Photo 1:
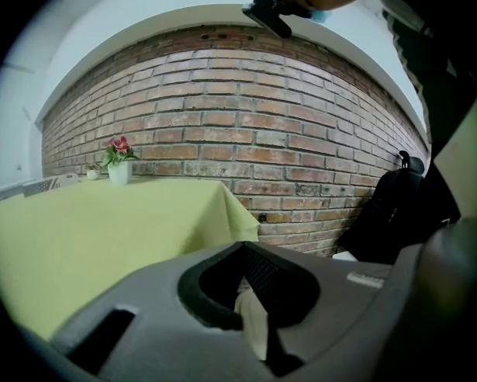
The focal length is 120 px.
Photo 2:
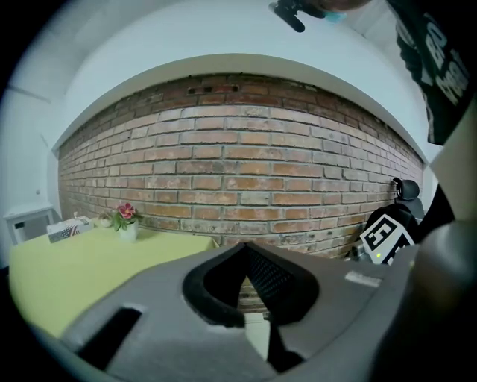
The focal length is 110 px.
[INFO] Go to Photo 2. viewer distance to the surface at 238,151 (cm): 41.3
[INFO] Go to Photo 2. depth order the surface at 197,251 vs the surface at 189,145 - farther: surface at 189,145
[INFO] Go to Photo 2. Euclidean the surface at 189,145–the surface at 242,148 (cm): 21.2
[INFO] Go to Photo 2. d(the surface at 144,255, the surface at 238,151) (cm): 47.8
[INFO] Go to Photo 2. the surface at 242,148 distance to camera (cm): 41.2
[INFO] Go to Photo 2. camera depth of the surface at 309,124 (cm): 40.8
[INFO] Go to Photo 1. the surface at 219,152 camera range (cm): 38.4
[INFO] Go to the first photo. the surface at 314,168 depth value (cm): 41.4
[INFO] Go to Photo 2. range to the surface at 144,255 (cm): 25.6
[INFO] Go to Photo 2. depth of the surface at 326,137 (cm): 41.4
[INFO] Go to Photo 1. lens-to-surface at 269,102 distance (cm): 34.8
